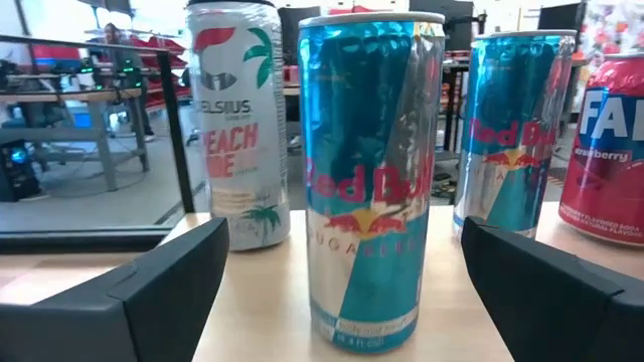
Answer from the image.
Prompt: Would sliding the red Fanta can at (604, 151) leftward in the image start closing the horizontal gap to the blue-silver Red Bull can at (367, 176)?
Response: yes

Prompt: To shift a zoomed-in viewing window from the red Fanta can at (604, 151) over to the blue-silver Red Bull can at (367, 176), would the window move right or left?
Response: left

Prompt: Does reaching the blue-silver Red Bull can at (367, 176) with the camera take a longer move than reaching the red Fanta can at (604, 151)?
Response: no

